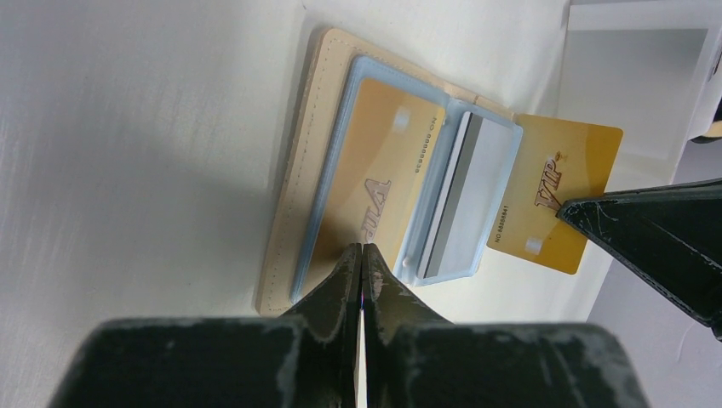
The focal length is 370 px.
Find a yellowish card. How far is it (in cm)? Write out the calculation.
Pixel: (567, 149)
Edge pixels: (526, 258), (572, 121)
Apparent span = sqrt((572 - 526)**2 + (258 - 121)**2) = 145 px
Actual span ~ 8.3 cm
Depth = focal length * actual span / apparent span = 370 * 8.3 / 145 = 21.2 cm
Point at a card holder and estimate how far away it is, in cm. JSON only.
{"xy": [349, 61], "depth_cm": 12.0}
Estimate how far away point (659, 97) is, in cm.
21.7
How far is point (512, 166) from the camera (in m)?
0.219
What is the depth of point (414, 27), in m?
0.145
